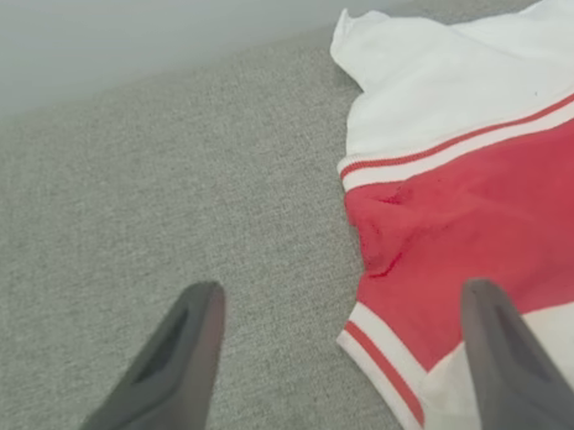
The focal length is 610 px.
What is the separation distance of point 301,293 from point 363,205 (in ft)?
0.125

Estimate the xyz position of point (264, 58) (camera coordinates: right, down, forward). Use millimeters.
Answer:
(-11, -86, 340)

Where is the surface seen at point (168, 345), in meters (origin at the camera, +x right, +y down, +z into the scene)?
(-0.017, 0.019, 0.091)

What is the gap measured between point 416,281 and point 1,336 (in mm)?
149

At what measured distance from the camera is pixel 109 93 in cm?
35.1

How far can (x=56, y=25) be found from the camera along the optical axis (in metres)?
0.457

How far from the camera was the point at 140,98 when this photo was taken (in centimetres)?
33.7

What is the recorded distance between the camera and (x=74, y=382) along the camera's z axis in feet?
0.671

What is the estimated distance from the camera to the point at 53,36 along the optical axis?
0.463 m

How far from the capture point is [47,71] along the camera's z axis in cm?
47.9

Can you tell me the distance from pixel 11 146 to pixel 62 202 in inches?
2.74

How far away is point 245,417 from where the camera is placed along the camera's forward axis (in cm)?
18.2

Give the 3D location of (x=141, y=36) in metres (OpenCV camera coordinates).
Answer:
(-0.106, -0.133, 0.473)

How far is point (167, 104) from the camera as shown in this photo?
324 millimetres

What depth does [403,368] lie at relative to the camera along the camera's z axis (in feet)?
0.579

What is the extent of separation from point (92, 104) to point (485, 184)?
0.226m
